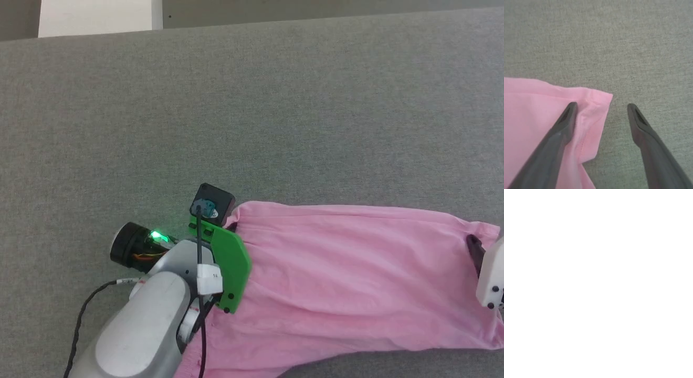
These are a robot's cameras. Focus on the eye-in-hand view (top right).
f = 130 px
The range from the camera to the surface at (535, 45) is 12.1 cm.
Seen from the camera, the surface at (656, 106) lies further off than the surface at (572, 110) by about 2.0 cm.
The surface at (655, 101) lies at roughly 11.4 cm from the camera.
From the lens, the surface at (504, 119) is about 10.7 cm away.
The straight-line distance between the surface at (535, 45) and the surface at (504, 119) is 7.1 cm.
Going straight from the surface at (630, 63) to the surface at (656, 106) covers 4.4 cm.
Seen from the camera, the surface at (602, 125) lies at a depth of 11.0 cm.
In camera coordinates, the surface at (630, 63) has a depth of 11.9 cm.
